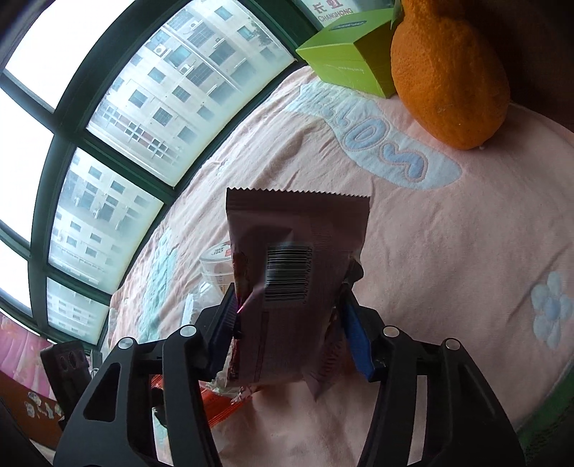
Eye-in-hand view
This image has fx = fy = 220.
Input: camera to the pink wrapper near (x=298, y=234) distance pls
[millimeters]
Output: 89 millimeters.
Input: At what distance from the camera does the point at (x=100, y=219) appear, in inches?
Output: 22.0 inches.
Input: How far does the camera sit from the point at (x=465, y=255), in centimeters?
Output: 11.2 centimeters.
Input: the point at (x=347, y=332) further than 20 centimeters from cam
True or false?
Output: False.
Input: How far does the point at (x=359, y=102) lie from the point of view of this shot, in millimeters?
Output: 244 millimeters.
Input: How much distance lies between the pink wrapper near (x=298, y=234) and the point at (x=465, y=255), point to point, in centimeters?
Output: 11.7 centimeters.
